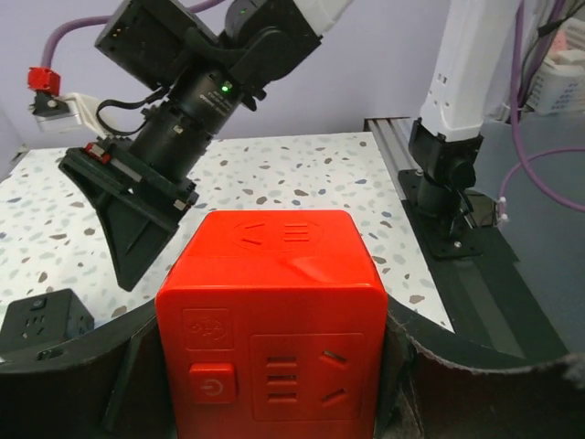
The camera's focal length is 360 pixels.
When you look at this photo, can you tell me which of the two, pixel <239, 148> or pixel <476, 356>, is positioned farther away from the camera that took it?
Pixel <239, 148> is the farther one.
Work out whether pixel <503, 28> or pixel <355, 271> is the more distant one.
Pixel <503, 28> is the farther one.
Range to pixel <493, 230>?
20.4 inches from the camera.
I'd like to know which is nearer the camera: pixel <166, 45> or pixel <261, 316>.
Pixel <261, 316>.
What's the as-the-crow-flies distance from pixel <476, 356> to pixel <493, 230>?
Around 20.4 inches, point to point.
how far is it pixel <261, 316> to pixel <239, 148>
About 25.7 inches apart.
